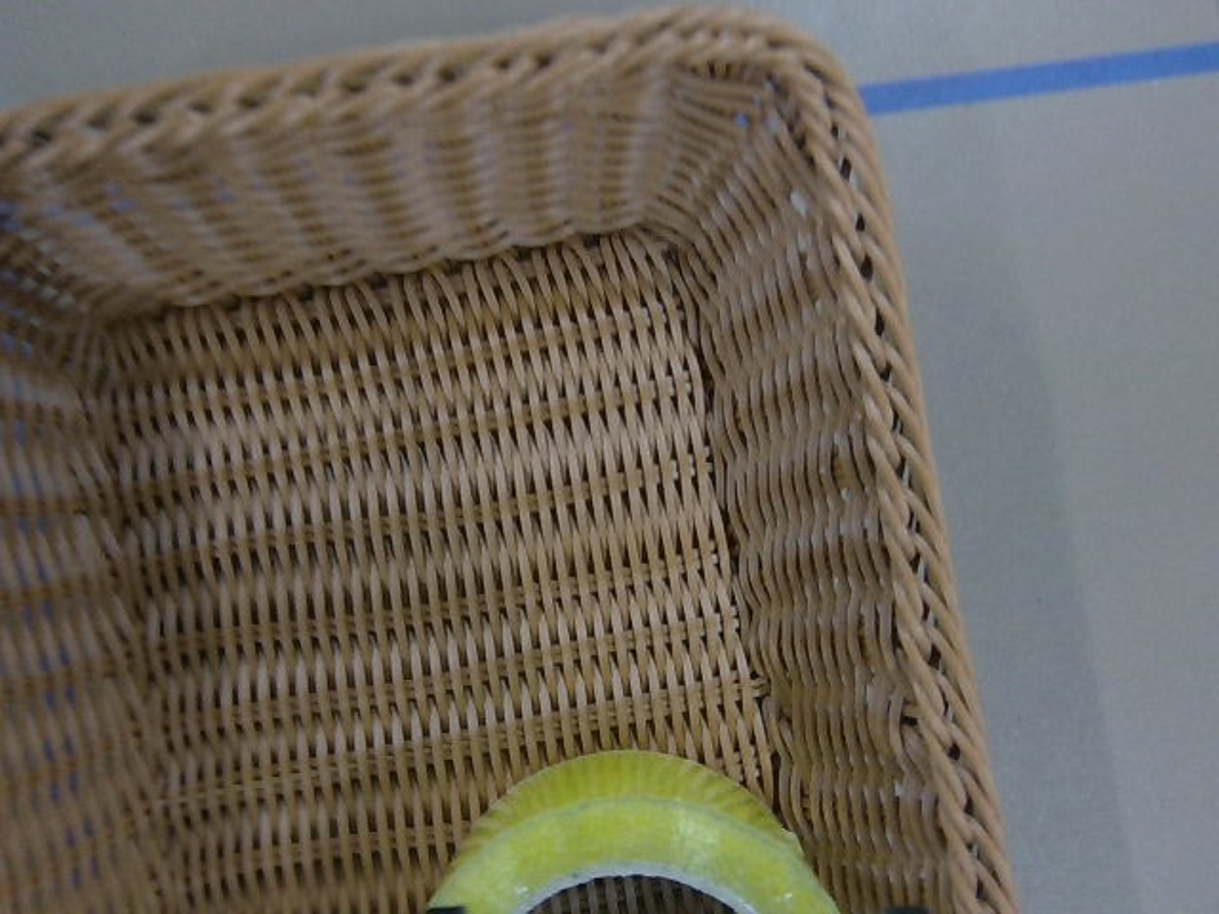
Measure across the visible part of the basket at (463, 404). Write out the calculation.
True size ≈ 20.0 cm
Edges: (507, 37), (507, 787)
Apparent size = 787 − 37 = 750 px
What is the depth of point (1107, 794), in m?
0.28
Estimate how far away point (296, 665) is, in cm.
25.8
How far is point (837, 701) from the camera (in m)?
0.23
